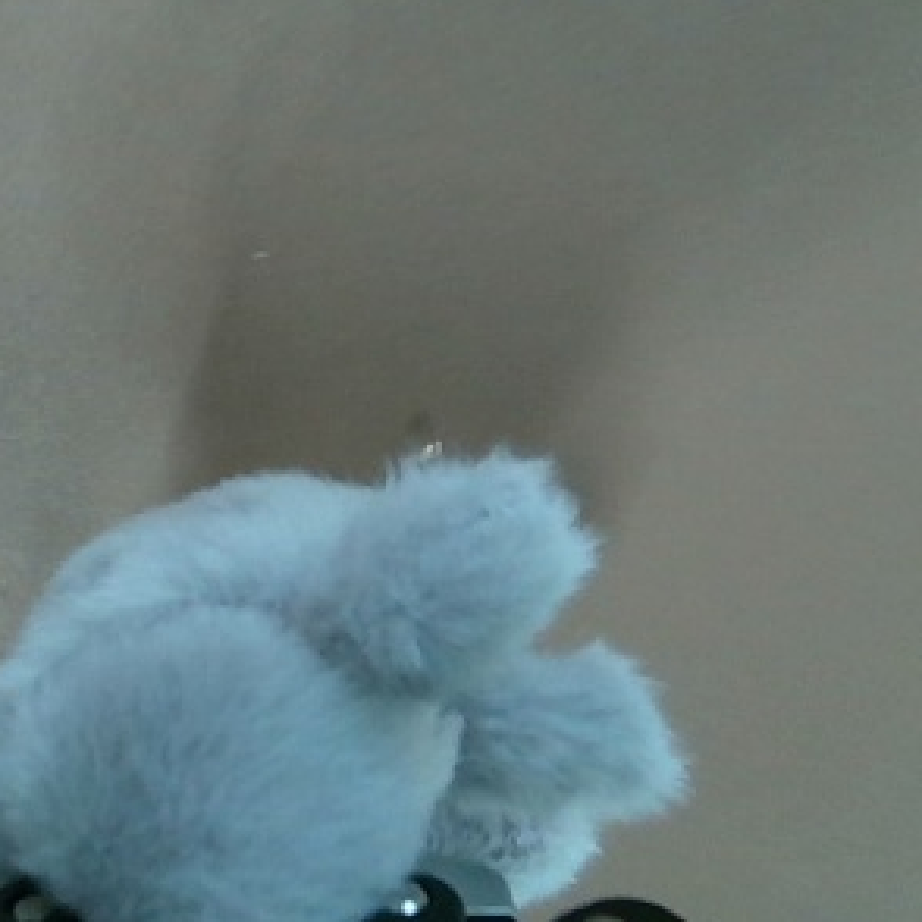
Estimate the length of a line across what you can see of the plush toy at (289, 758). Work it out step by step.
True span ≈ 6.3 cm
Edge pixels: (73, 907), (595, 549)
Span in the image = √((595 − 73)² + (907 − 549)²) = 633 px
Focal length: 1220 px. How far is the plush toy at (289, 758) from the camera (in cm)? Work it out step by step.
Distance from the camera = focal length × true span ÷ span in the image = 1220 × 6.3 ÷ 633 = 12.1 cm
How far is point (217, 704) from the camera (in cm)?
12.1
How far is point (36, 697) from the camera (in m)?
0.132
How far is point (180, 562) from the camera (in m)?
0.145
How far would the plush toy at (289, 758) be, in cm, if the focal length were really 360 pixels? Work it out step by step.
Distance from the camera = focal length × true span ÷ span in the image = 360 × 6.3 ÷ 633 = 3.6 cm
